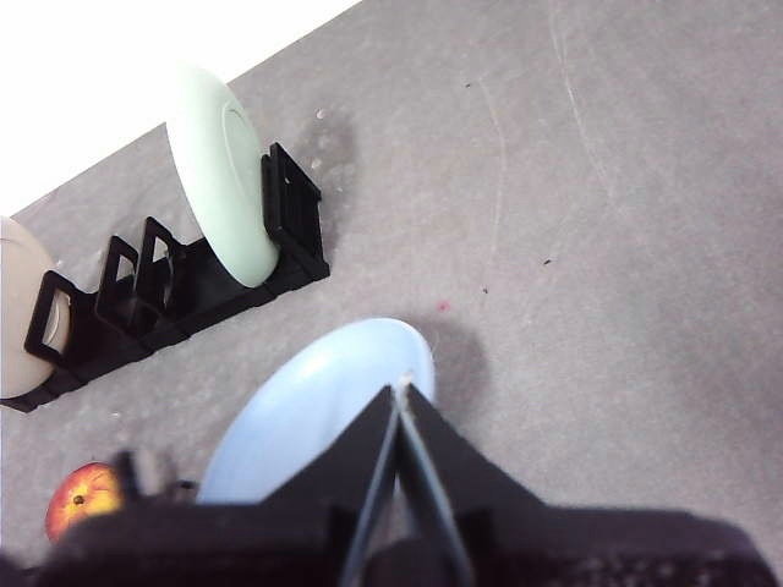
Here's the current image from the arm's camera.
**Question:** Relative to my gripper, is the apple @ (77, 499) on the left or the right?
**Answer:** Left

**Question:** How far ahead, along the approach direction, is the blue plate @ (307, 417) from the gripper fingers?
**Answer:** 22.8 cm

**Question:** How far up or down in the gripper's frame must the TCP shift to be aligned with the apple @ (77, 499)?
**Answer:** Down: 23.6 cm

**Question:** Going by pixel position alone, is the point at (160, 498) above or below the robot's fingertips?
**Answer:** Below

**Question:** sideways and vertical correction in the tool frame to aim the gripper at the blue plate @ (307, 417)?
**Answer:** Left: 6.8 cm; down: 16.0 cm

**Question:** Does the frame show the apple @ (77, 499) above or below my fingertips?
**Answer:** Below

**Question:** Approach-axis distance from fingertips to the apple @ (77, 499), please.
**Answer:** 23.0 cm

